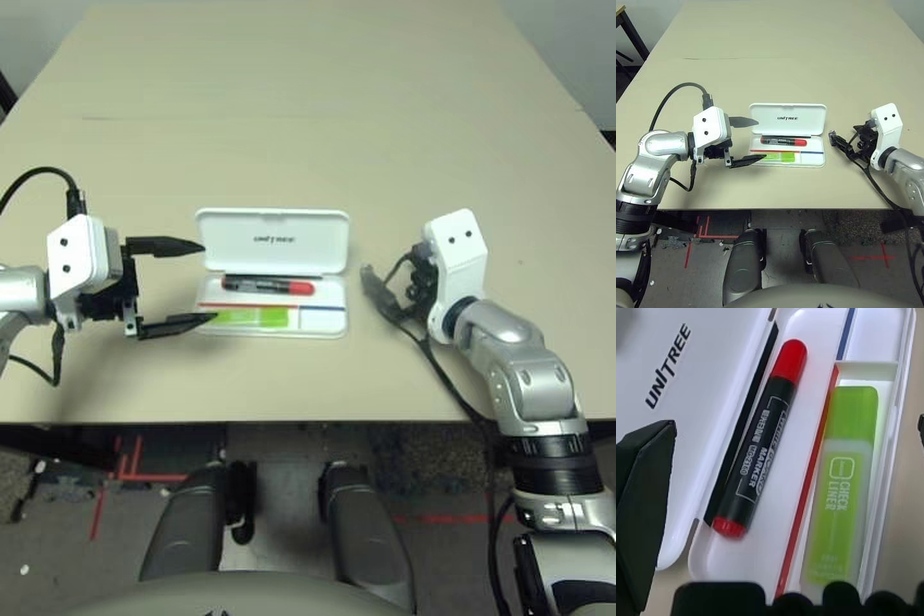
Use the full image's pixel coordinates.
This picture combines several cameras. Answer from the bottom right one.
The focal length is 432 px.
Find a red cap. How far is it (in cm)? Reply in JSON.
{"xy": [789, 360], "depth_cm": 25.8}
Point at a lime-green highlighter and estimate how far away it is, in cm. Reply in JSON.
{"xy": [843, 481], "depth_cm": 20.7}
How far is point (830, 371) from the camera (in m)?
0.249
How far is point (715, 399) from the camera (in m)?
0.248
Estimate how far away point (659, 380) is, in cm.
22.3
